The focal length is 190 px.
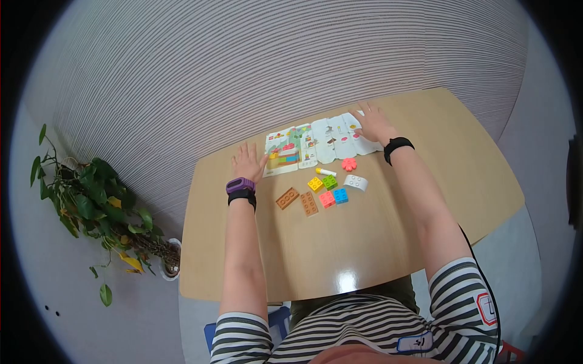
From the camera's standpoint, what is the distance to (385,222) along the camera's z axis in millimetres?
398

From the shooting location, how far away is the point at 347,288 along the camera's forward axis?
0.35m

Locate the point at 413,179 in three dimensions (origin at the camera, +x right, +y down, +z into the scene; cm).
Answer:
(19.3, -0.6, 26.0)

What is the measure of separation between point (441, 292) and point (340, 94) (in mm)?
650

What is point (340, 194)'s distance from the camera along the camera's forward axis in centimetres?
45.2

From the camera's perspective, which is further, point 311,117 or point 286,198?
point 311,117

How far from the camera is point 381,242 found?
377mm

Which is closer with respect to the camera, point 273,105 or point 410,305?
point 410,305

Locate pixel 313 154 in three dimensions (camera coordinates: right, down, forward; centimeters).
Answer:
(5.6, -8.9, 57.2)

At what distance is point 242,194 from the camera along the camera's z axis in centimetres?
38.4

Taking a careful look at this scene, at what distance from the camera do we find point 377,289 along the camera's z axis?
408 mm

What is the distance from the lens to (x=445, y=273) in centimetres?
15.0

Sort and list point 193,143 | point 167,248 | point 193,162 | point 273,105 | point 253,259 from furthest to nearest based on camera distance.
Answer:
point 167,248 → point 193,162 → point 193,143 → point 273,105 → point 253,259

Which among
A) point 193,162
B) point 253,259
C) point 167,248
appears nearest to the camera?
point 253,259

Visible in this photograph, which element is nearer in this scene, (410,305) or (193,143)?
(410,305)

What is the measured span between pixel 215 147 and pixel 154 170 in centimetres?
40.0

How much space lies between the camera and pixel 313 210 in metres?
0.47

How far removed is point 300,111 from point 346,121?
17.6 cm

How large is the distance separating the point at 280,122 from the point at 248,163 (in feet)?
0.92

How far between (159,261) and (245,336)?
4.556ft

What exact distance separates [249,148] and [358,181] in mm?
308

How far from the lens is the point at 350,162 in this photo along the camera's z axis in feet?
1.62

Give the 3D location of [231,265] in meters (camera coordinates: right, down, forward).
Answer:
(-0.102, 0.133, 0.271)
